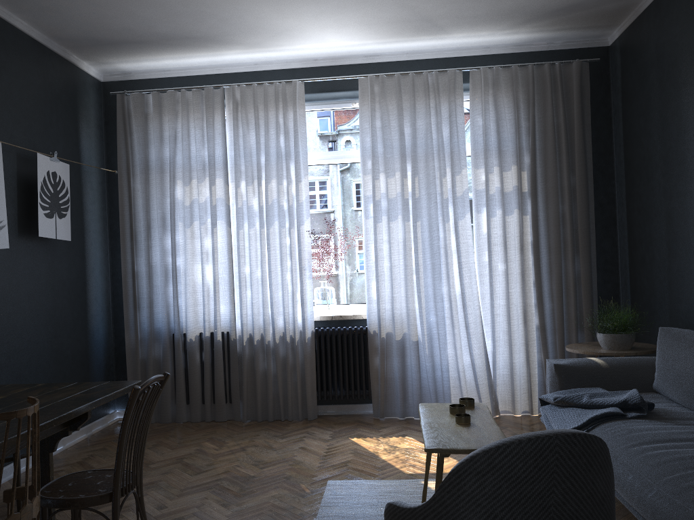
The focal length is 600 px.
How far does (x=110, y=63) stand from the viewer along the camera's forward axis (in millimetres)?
4962

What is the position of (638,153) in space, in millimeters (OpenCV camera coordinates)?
(2147, -858, 4433)

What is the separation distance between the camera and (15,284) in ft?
12.9

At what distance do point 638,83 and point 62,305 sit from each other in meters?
4.54

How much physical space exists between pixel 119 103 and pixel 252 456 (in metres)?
3.10

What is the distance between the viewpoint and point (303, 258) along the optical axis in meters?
4.88

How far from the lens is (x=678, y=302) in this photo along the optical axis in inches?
154

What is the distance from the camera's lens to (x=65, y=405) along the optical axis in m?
2.34

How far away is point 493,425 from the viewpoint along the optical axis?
2447mm

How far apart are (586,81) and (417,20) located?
57.8 inches

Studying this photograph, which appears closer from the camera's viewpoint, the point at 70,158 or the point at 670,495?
the point at 670,495

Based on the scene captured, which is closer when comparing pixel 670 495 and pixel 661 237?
pixel 670 495

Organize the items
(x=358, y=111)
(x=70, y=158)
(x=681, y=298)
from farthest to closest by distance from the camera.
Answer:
(x=358, y=111), (x=70, y=158), (x=681, y=298)

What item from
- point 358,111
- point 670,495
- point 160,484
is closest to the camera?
point 670,495

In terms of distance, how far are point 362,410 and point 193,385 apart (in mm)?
1419

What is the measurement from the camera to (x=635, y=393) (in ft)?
9.84

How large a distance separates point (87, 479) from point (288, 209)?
284cm

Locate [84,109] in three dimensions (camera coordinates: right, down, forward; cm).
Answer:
(-215, -131, 492)

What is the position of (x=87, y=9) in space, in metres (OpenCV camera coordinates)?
(-1.71, -1.71, 3.95)

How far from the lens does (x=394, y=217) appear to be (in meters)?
4.83

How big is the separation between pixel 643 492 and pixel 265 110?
3844mm

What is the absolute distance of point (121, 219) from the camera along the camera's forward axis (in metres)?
5.03
